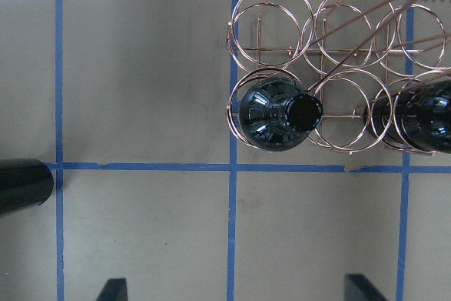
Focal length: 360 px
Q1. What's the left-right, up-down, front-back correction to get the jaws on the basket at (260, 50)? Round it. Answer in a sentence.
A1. From the current fingertip position, the basket at (260, 50) is reached by moving 6 cm right, 17 cm up and 34 cm forward.

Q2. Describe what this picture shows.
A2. A view from above shows a wire rack of metal rings holding dark bottles on a flat surface marked with a grid of lines.

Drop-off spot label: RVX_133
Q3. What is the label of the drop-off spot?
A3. The drop-off spot is labelled RVX_133.

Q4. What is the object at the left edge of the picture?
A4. It is a dark, smooth, cylinder-shaped object that is only partly in view.

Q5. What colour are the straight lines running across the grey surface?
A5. The lines are blue.

